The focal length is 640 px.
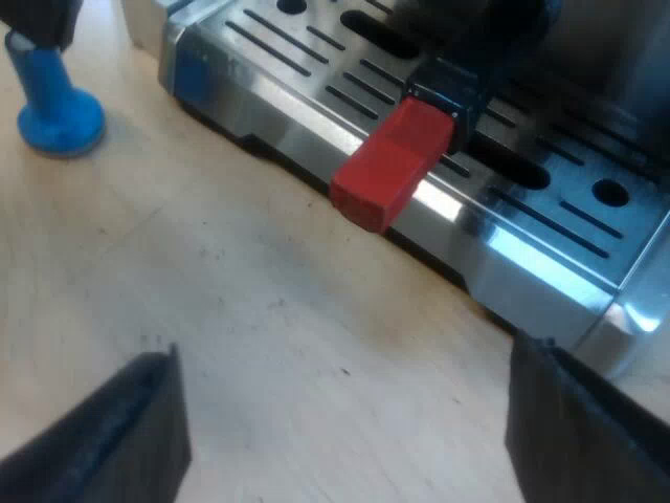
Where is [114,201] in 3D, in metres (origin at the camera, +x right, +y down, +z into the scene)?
(-0.134, -0.036, 0.376)

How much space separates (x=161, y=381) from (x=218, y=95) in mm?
306

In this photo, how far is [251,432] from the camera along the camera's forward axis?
306 mm

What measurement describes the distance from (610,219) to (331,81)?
0.168m

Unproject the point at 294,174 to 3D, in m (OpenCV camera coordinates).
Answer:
(-0.031, -0.055, 0.397)

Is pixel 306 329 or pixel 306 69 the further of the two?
pixel 306 69

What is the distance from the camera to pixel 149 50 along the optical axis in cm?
44.6

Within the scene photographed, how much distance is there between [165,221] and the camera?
0.371 meters

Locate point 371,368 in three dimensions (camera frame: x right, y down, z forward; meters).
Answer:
(0.014, 0.054, 0.328)

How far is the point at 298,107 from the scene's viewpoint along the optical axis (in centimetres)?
35.5

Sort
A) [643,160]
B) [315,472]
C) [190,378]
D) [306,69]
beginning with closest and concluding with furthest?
[315,472] → [190,378] → [643,160] → [306,69]

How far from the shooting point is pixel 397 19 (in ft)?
1.310

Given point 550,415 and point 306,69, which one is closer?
point 550,415

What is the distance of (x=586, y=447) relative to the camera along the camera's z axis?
0.286 feet

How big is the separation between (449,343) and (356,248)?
77 mm

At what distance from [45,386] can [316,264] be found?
0.150m

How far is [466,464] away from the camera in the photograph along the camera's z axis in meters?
0.303

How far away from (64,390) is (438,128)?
0.220m

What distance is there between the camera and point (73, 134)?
38.3 cm

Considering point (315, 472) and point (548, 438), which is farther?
point (315, 472)

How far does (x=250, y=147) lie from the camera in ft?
1.334

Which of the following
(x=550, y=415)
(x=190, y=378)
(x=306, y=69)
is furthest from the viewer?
(x=306, y=69)

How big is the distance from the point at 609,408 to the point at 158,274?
0.298m
